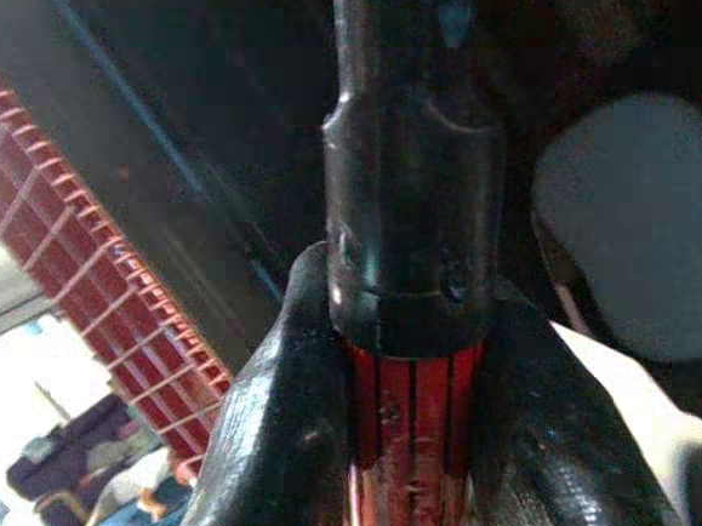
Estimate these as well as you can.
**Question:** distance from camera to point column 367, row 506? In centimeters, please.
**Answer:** It's 7.8 centimeters away.

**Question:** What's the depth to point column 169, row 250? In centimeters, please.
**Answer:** It's 56.2 centimeters away.

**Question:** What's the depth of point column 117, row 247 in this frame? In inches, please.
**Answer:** Estimated at 21.1 inches.

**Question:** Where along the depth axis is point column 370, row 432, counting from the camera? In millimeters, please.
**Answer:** Looks like 70 millimeters.

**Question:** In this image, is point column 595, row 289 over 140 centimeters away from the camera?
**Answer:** No.

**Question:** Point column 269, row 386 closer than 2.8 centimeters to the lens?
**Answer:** No.

